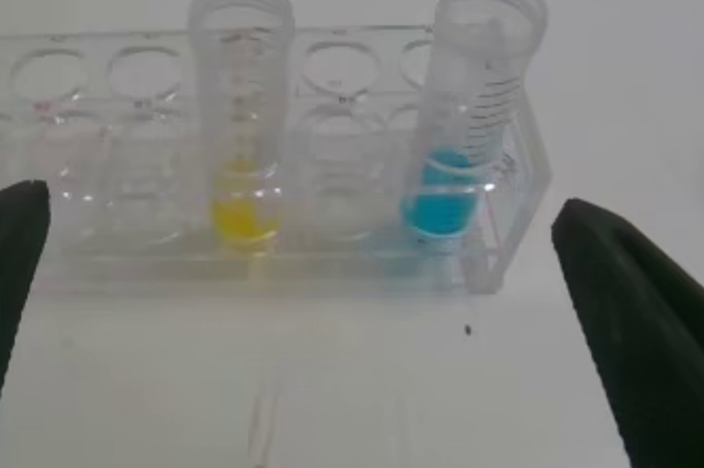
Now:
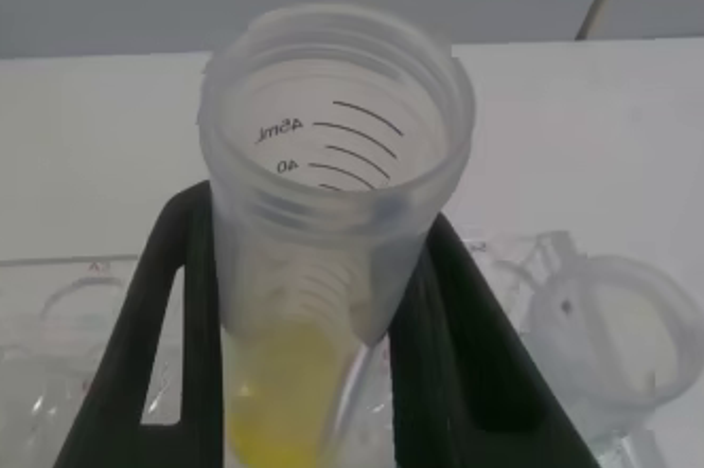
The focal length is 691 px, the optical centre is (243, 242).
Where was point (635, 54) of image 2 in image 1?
out of view
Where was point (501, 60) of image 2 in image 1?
out of view
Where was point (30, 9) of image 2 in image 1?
out of view
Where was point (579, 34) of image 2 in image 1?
out of view
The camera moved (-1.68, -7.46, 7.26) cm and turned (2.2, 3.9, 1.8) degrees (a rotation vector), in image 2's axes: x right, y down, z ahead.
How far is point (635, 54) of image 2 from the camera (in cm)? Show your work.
Same point in image 1: out of view, so can't triangulate
Depth: about 36.6 cm
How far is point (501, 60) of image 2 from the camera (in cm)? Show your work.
Same point in image 1: out of view, so can't triangulate
Depth: about 36.1 cm
